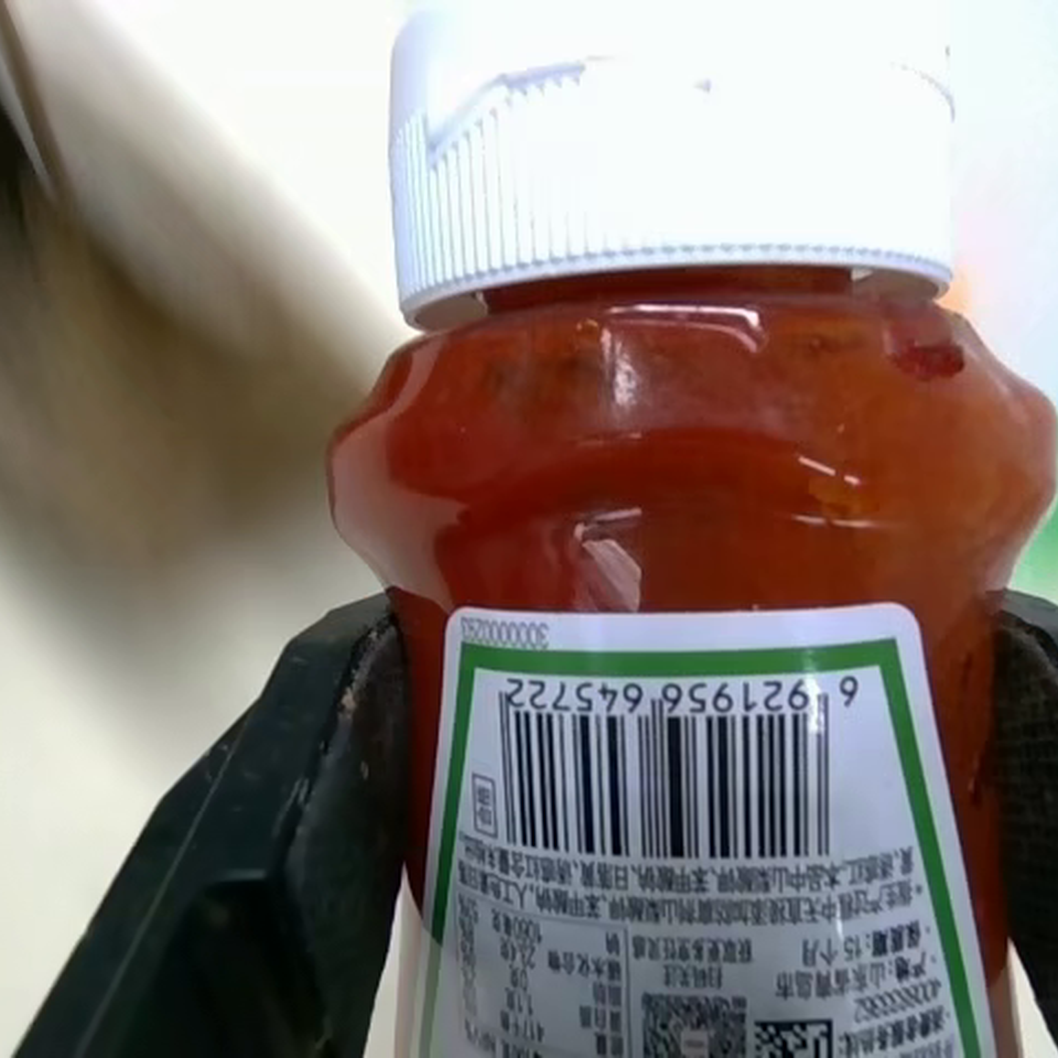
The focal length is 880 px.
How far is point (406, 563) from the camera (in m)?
0.074
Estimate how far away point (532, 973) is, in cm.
6.7
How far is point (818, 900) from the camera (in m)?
0.064
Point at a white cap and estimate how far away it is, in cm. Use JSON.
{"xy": [664, 144], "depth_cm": 6.1}
